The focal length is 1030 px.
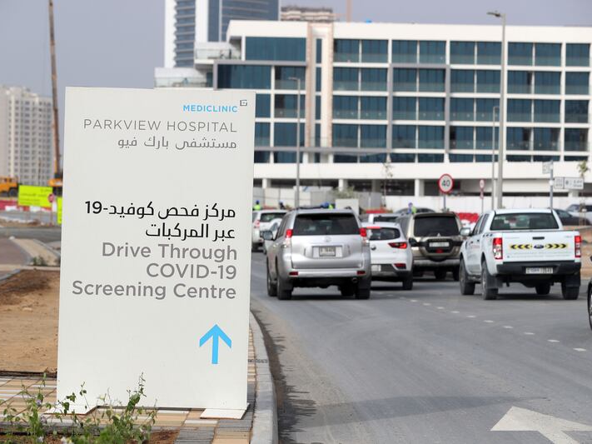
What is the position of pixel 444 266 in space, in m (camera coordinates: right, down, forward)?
(4.22, 1.28, 29.45)

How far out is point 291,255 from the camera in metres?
21.7

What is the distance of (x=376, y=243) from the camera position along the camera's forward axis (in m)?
25.9

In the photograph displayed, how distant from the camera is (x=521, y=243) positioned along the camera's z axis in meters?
21.4

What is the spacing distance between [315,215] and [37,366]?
483 inches

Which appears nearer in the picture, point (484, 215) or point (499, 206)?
point (484, 215)

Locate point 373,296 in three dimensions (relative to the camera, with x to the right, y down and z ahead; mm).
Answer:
(1752, 1696, 23392)

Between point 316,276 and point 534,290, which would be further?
point 534,290

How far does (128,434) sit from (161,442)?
2.83 feet

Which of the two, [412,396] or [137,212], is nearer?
[137,212]

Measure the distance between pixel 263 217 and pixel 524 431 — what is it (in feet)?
131

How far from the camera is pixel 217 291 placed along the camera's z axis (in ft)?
24.5

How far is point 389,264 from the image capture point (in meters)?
25.9

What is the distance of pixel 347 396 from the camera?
31.2 feet

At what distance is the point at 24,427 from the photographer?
6488mm

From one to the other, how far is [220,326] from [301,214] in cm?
1463

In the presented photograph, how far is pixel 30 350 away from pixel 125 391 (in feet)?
14.9

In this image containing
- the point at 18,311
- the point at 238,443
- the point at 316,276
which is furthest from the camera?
the point at 316,276

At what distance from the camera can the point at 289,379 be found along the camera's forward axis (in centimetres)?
1063

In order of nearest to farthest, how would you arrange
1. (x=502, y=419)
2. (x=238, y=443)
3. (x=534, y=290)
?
(x=238, y=443) → (x=502, y=419) → (x=534, y=290)

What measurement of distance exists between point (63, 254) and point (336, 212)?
1465 centimetres

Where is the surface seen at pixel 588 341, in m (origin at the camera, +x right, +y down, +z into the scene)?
(3.97, 1.63, 14.06)

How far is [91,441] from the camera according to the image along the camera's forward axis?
522cm
